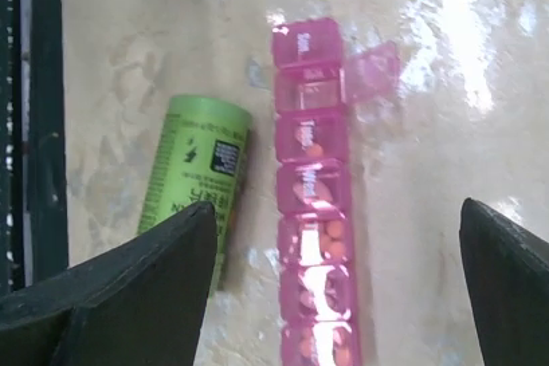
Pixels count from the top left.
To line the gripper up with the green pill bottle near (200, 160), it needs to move 0.073 m to the left.
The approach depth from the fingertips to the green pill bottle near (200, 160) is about 0.093 m.
